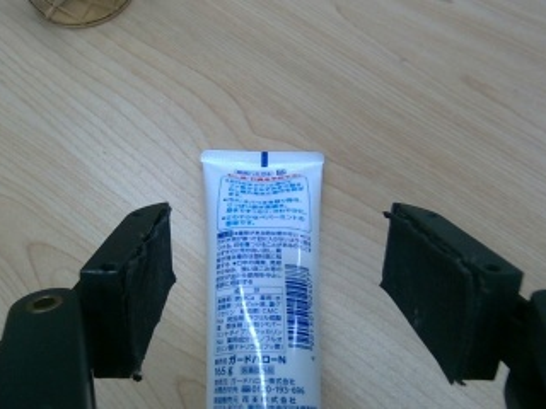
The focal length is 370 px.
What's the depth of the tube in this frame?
14.1 cm
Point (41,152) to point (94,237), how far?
6.1 cm
